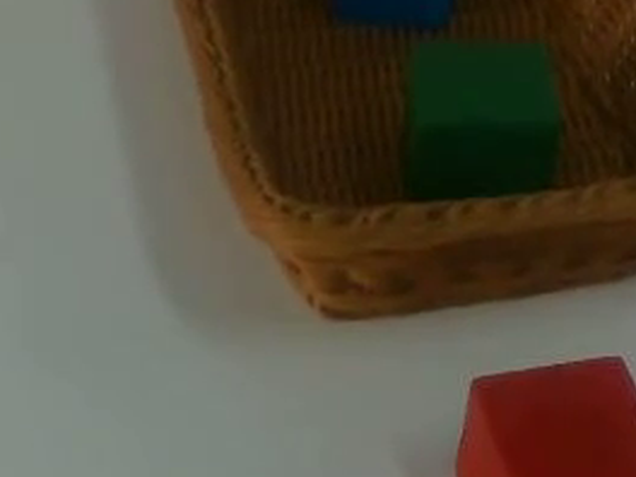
What depth would a depth sensor at the camera report for point column 422, row 191? In inches, please. About 21.2 inches.
In this picture, how far from the camera is point column 350, row 343? In inches, please. About 20.8 inches.
Measure how far point column 261, row 189 and point column 545, row 66 are from each other. In inches, please. About 4.8 inches.
What's the camera depth reading for point column 210, row 439? In inches, please. About 19.4 inches.
Can you tell how far point column 30, row 405 is from the camera? In inches, please. About 19.7 inches.
